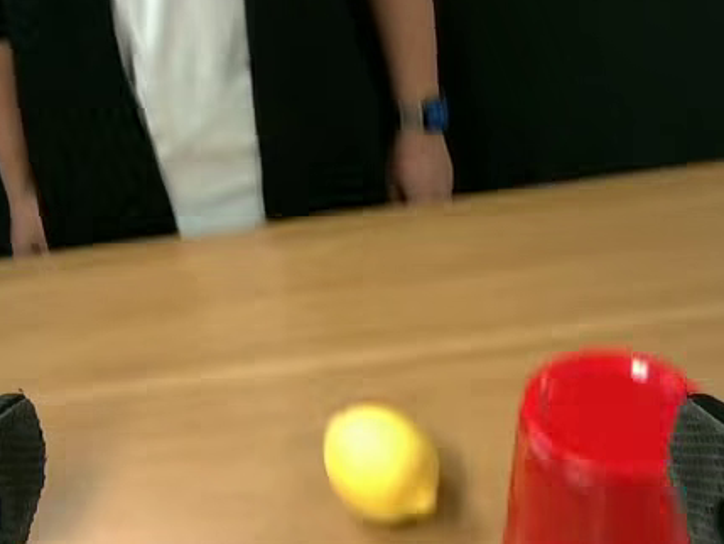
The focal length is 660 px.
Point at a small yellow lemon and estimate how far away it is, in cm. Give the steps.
Pixel: (380, 458)
Endpoints: (381, 406), (381, 521)
Span in pixels = 521 - 406 = 115 px
Real span ≈ 5.3 cm
Depth = focal length * real span / span in pixels = 660 * 5.3 / 115 = 30.4 cm
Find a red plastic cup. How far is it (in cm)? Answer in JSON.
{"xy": [596, 522], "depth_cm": 20.2}
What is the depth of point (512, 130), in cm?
87.6
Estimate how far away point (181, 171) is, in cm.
68.1
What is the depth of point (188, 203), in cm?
69.5
